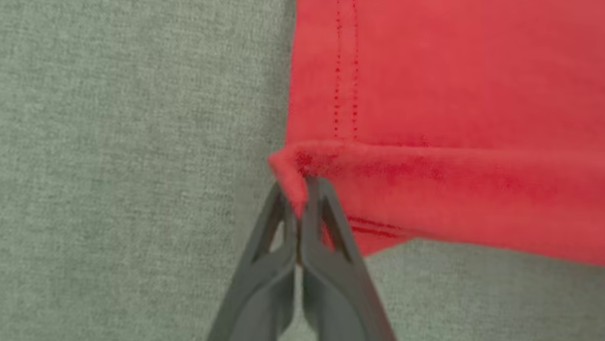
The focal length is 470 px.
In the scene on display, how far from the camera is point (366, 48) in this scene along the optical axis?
0.145m

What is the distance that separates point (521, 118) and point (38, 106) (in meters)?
0.145

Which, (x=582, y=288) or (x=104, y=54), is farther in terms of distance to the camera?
(x=582, y=288)

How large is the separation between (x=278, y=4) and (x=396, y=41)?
0.039 meters

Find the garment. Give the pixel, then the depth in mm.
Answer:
[593, 2], 158 mm

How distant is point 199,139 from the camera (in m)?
0.138

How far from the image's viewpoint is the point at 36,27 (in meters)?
0.135

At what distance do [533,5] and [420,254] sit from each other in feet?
0.299

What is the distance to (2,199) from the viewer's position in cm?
13.0

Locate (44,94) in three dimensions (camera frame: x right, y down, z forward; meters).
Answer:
(-0.074, -0.022, 0.133)

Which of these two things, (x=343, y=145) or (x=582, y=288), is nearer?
(x=343, y=145)

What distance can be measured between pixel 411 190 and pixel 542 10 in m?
0.078

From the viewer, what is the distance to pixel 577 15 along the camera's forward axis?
0.156m

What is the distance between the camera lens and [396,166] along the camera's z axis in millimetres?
137

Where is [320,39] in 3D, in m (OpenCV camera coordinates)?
(0.006, -0.040, 0.144)

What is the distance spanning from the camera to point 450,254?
0.151 metres

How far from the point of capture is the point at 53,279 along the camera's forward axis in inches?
5.14

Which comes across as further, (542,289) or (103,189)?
(542,289)
